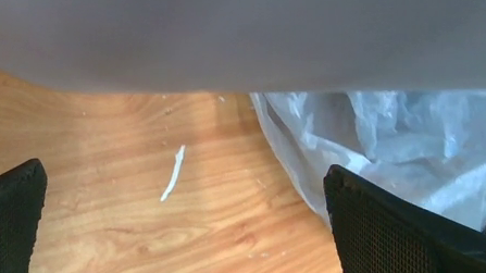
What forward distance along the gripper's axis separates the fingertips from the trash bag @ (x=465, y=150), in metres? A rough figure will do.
about 0.07 metres
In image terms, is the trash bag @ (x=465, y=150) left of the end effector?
no
